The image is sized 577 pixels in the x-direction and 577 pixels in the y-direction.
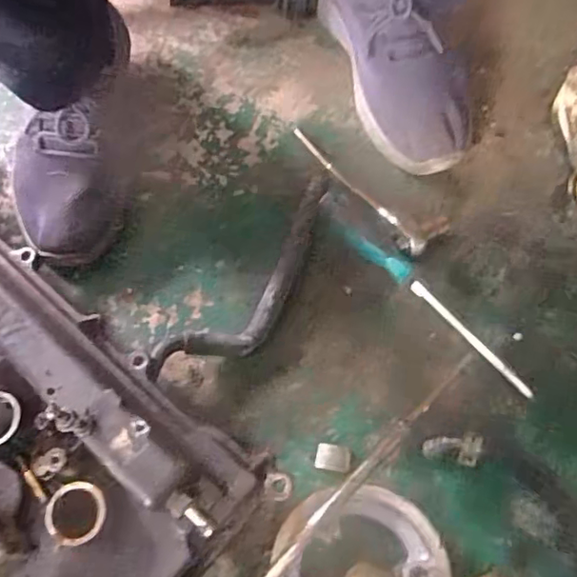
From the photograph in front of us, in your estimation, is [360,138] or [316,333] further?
[360,138]

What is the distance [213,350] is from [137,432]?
0.413ft

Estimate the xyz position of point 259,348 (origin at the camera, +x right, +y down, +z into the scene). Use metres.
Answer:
(-0.024, 0.048, 0.465)

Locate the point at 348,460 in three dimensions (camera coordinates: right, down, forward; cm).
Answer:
(4.5, 13.2, 44.6)

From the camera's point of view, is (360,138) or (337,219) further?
(360,138)

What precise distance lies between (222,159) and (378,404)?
267 mm

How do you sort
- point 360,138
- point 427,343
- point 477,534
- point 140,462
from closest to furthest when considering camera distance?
1. point 140,462
2. point 477,534
3. point 427,343
4. point 360,138

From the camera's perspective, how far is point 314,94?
1.907 feet

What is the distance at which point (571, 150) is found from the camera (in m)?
0.517

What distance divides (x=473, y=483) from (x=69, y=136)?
0.425 m

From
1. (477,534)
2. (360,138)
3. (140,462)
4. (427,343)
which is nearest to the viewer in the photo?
(140,462)

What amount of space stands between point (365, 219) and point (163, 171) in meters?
0.198

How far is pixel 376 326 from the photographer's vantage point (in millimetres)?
489

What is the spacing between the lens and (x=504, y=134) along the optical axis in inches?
22.00

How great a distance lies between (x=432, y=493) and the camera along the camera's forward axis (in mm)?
450

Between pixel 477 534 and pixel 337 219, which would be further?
pixel 337 219

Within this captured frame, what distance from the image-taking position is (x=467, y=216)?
0.523m

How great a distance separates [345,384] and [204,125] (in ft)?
0.942

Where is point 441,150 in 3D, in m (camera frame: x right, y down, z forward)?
(0.133, -0.120, 0.518)

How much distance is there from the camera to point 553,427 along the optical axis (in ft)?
1.527

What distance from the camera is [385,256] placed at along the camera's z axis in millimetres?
493

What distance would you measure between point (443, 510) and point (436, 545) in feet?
0.146

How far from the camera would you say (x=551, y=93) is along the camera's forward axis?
57.2 cm
